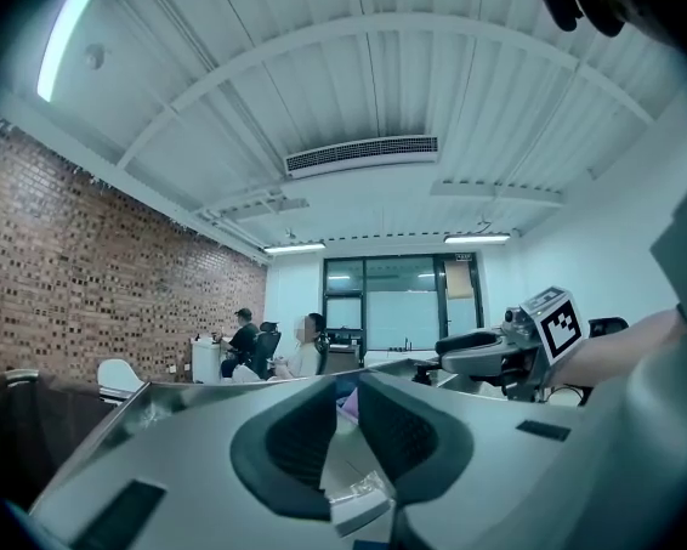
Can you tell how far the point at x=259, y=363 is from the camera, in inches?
109.6 inches

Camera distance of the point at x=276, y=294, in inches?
220.9 inches

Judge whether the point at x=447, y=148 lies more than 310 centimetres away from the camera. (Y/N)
N

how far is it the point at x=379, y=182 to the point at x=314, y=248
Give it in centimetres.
248.2 centimetres

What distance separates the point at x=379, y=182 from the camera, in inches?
88.6 inches

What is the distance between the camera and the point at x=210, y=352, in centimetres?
294.5 centimetres

